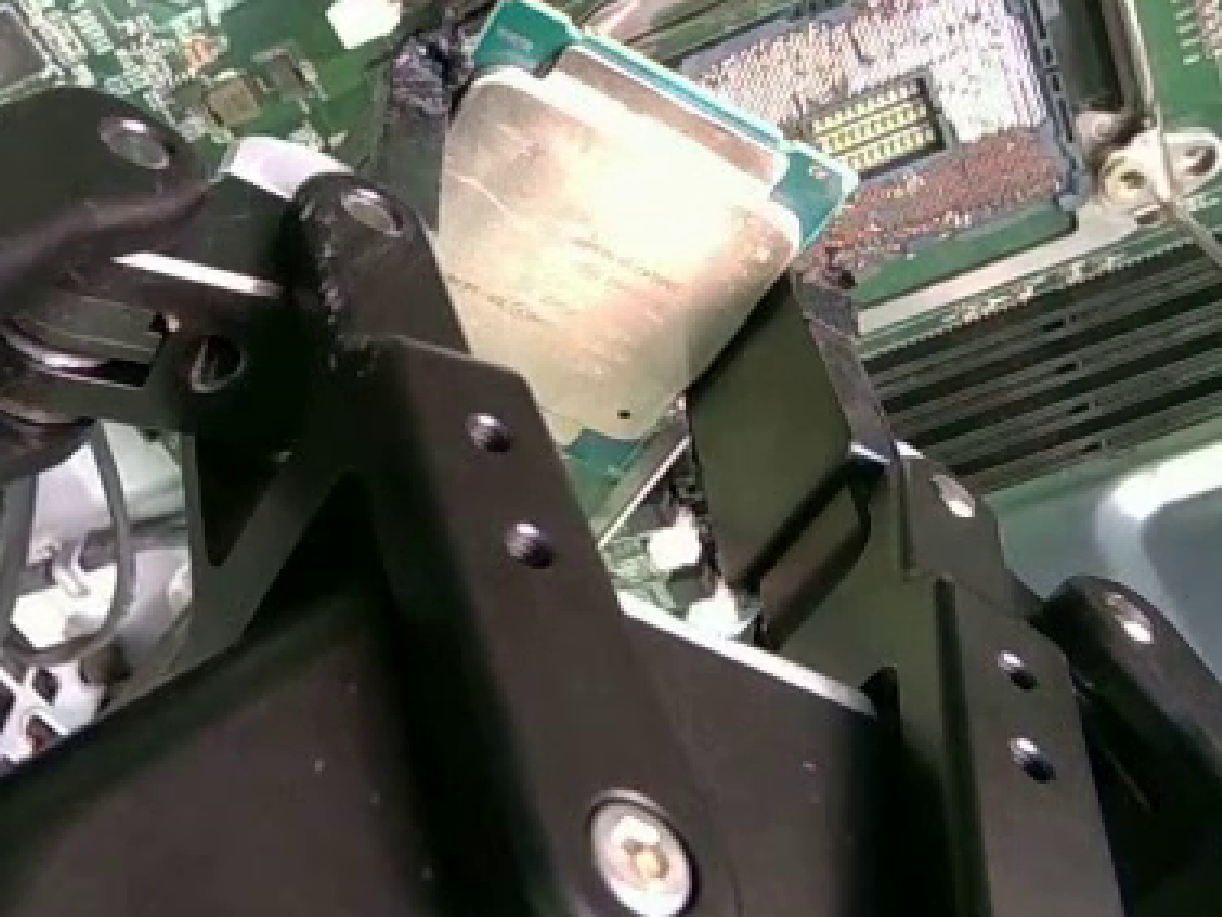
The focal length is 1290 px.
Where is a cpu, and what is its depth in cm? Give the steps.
Pixel: (609, 232)
Edges: (443, 167), (740, 327)
Apparent size = √((740 - 443)² + (327 - 167)²) = 337 px
Physical size ≈ 4.0 cm
Distance = focal length · physical size / apparent size = 1290 · 4.0 / 337 = 15.3 cm
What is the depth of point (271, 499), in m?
0.105
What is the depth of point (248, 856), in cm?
6.1
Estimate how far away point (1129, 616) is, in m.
0.112
